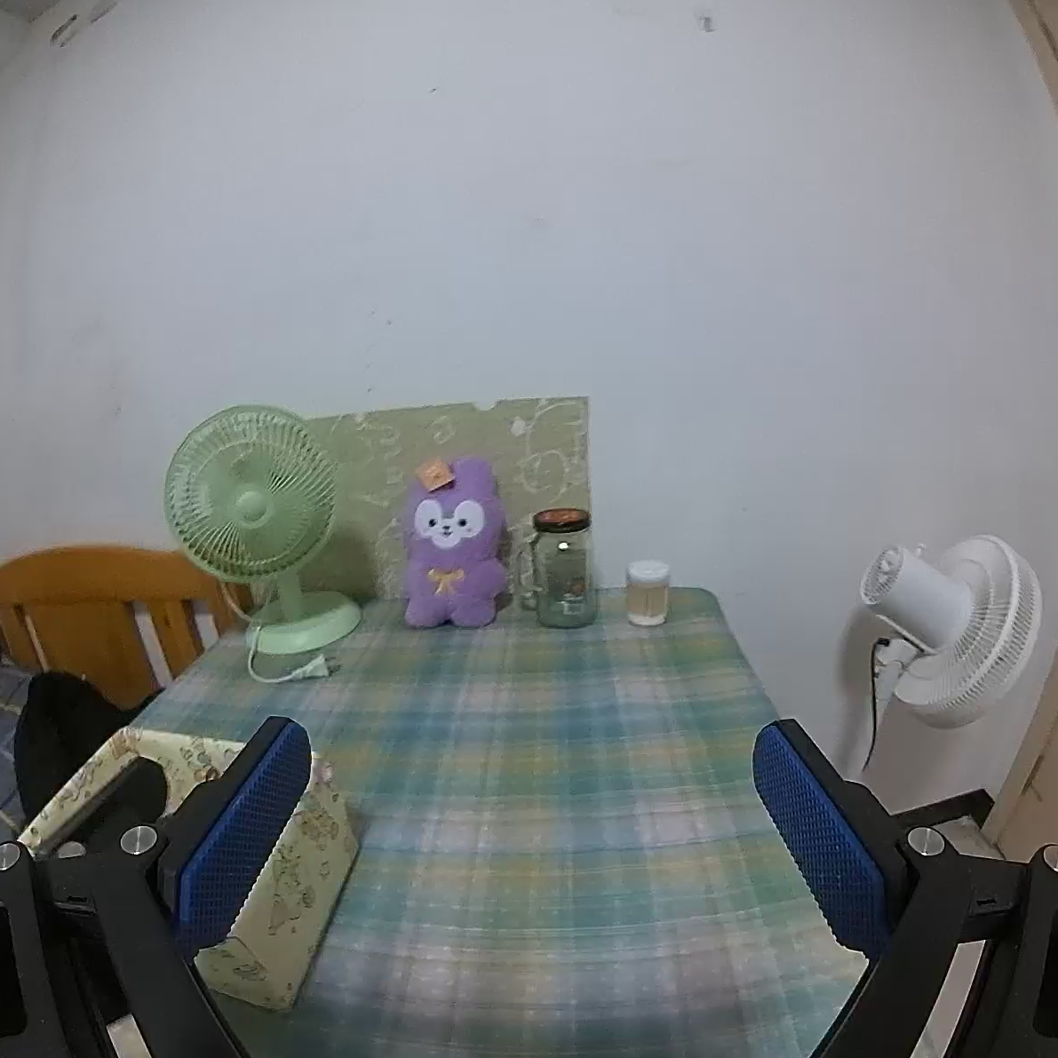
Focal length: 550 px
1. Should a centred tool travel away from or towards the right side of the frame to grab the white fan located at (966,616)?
towards
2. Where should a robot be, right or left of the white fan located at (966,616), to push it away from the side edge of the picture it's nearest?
right
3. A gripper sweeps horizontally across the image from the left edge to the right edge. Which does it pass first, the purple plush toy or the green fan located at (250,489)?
the green fan
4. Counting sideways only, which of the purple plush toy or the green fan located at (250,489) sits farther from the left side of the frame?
the purple plush toy
